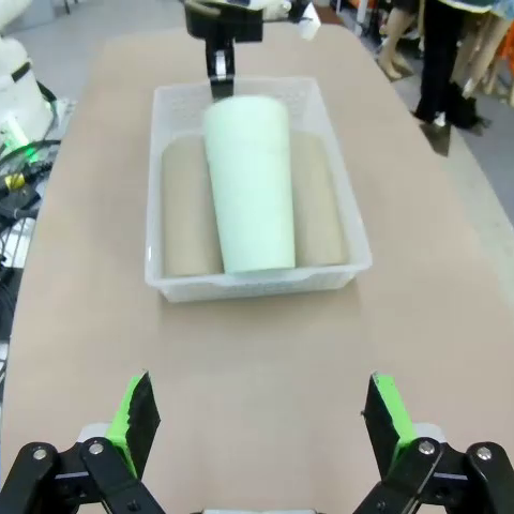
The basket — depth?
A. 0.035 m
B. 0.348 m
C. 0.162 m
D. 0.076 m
B
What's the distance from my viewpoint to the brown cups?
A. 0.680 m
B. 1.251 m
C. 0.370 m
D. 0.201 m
C
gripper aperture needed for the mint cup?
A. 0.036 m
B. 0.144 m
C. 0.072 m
C
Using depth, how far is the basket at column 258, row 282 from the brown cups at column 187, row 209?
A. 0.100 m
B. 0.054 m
A
